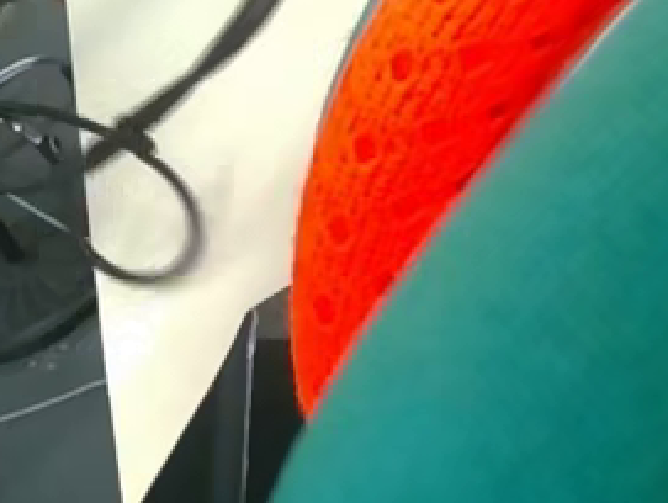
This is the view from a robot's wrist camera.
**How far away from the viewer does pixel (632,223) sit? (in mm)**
It's 48mm away.

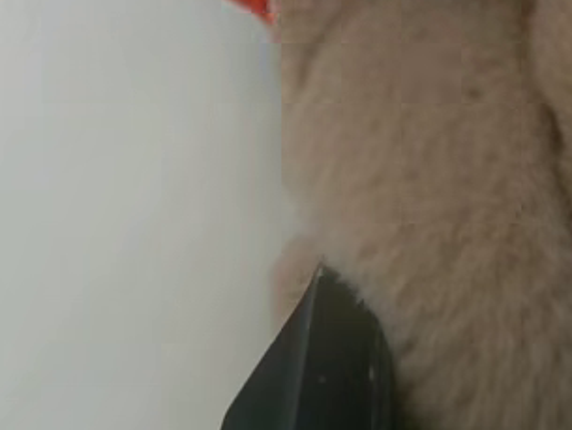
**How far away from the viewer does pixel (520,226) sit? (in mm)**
It's 66mm away.

